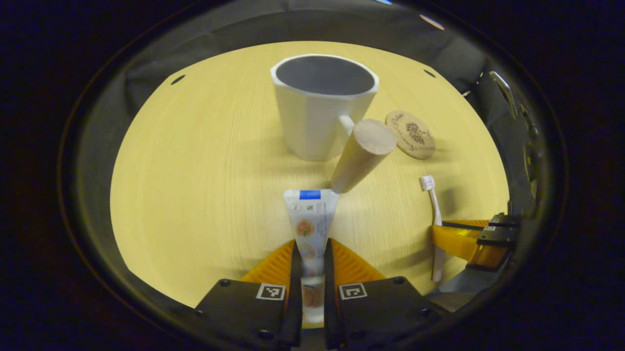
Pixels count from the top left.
(1) Work out which of the table at (195, 185) and the cup at (320, 112) is closer to the camera.
Solution: the cup
(2) Is the gap between the camera and pixel (332, 255) smaller than 9 inches? True or false?
Solution: true
(3) depth of pixel (426, 240)
Use inches.
Solution: approx. 6.3 inches
(4) What's the camera's distance to pixel (184, 174) (inches)?
Solution: approx. 6.6 inches
(5) i need the depth for pixel (400, 148)
Use inches.
Solution: approx. 7.6 inches
